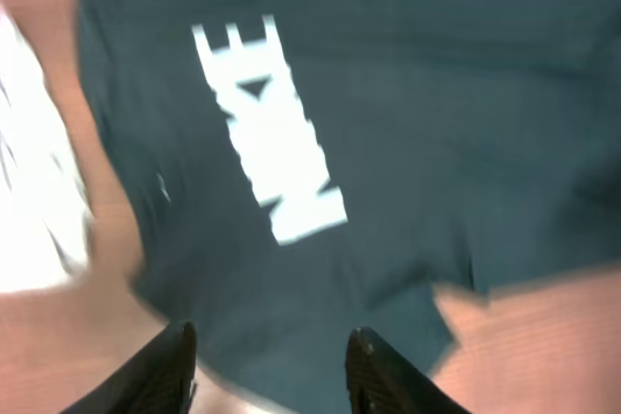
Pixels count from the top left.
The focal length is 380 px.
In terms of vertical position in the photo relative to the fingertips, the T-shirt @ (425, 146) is further up.
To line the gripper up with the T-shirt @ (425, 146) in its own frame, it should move 17 cm right and 5 cm down.
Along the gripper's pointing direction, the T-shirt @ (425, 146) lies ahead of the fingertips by 34 cm.
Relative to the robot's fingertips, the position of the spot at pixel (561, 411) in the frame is lower.
